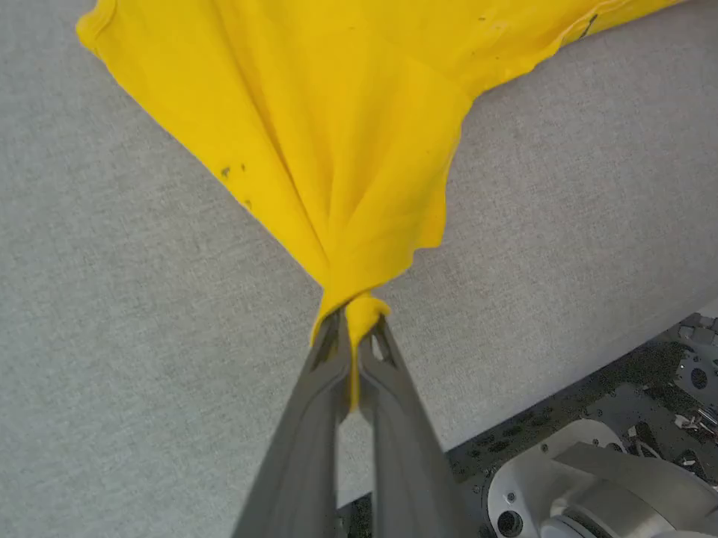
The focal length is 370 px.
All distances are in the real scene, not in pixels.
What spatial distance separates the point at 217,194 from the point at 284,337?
7.5cm

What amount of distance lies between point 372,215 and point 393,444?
0.110 meters

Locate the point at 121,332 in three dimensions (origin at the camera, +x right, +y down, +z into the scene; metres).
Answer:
(-0.107, 0.028, 0.164)

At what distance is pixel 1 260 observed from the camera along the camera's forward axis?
6.29 inches

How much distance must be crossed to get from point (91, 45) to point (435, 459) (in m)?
0.233

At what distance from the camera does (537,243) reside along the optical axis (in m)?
0.202

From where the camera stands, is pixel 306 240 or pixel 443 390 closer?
pixel 306 240

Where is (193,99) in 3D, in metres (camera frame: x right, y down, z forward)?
(-0.078, -0.080, 0.176)

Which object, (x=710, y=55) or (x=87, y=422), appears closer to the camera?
(x=87, y=422)

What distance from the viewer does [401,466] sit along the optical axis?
2.34 inches

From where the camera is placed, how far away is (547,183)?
8.10 inches

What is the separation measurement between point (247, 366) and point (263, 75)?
140mm

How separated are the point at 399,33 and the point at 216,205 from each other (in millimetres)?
133

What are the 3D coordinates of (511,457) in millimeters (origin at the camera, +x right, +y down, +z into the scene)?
(167, 208, 385)

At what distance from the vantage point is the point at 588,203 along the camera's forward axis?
0.210 metres

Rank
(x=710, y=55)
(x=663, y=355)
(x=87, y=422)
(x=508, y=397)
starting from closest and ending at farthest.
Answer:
(x=87, y=422) → (x=508, y=397) → (x=710, y=55) → (x=663, y=355)

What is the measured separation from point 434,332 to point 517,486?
304 mm

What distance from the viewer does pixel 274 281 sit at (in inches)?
6.95

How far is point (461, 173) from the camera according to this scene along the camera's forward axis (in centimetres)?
19.7

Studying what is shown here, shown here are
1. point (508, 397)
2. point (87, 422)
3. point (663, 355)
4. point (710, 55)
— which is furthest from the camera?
point (663, 355)

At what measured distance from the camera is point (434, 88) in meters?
0.188

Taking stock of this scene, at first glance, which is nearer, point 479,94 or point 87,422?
point 87,422

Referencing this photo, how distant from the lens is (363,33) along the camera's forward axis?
0.192 m
